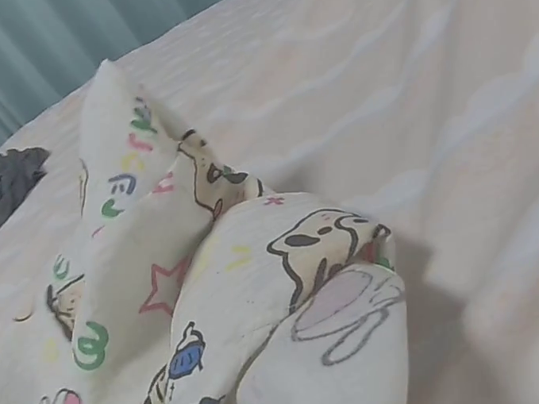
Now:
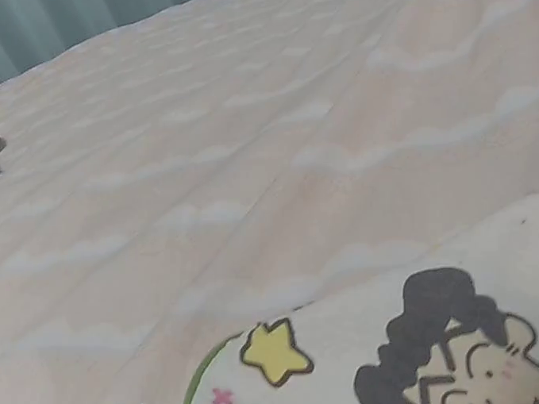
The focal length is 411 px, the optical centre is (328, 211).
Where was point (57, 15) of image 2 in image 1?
[86, 41]
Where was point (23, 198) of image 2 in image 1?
[58, 187]
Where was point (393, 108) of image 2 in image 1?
[288, 71]
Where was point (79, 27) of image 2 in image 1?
[107, 49]
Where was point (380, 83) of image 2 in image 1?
[285, 55]
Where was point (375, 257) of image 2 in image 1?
[246, 167]
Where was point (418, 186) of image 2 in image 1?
[286, 120]
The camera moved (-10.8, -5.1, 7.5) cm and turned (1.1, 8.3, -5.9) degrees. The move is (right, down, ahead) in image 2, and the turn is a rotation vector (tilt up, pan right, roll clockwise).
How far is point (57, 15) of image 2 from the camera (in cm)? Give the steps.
In image 1: (86, 41)
Lens distortion: too large to triangulate
Depth by eye ≈ 103.9 cm
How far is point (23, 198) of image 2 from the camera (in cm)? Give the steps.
In image 1: (58, 187)
Lens distortion: too large to triangulate
Depth by eye ≈ 34.0 cm
